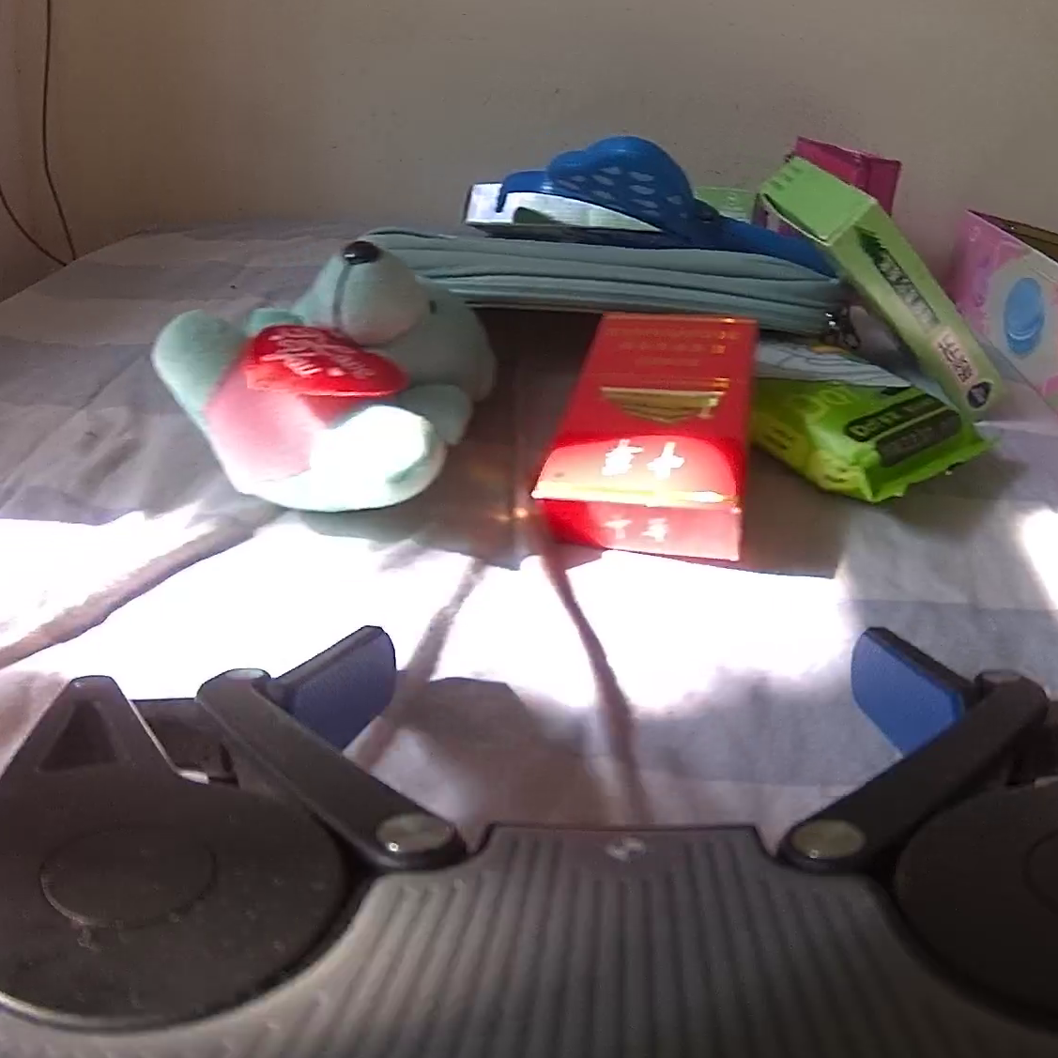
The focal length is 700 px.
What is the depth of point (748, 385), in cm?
20.6
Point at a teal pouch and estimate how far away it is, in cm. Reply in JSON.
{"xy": [640, 278], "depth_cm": 27.8}
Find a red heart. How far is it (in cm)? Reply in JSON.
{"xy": [323, 362], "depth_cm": 17.4}
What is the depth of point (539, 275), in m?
0.272
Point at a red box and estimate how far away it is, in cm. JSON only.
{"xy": [655, 437], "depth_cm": 19.3}
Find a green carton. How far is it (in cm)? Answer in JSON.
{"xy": [883, 287], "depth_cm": 24.4}
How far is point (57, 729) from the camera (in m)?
0.066
